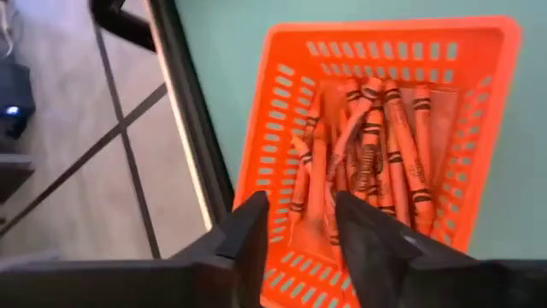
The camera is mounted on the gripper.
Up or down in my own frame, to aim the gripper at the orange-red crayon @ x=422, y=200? down
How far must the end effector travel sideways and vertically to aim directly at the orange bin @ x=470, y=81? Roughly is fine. right by 107 millimetres and up by 42 millimetres
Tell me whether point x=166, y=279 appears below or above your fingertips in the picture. below
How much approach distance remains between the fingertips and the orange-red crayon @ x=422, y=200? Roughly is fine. about 57 millimetres
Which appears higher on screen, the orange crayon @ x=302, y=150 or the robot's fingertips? the orange crayon @ x=302, y=150
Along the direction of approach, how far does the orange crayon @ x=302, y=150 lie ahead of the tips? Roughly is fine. about 107 millimetres
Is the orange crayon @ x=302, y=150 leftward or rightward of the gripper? right
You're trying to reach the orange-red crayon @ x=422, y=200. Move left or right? right
